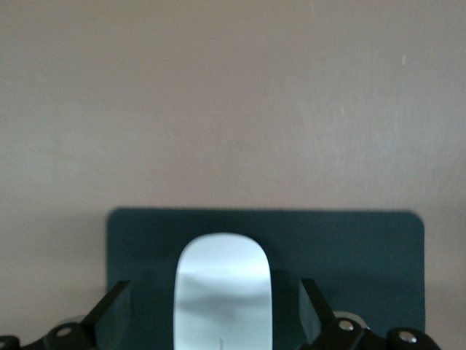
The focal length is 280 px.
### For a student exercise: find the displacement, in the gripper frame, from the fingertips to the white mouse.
right 0.3 centimeters, down 0.5 centimeters and forward 0.0 centimeters

